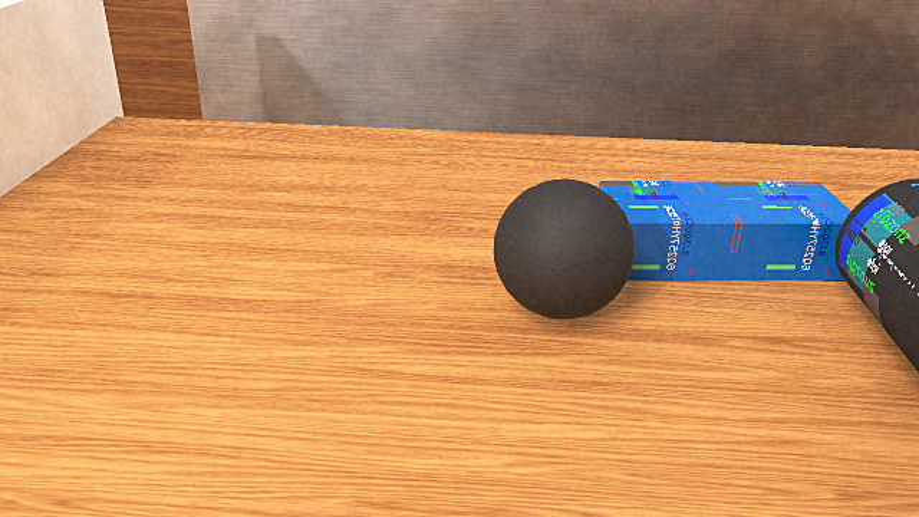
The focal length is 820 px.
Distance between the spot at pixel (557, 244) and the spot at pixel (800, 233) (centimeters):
15
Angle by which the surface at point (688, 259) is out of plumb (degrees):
0
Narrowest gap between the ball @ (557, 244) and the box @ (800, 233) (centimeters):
1
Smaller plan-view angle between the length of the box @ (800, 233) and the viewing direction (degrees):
88
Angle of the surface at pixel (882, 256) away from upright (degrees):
20
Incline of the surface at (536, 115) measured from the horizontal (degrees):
90
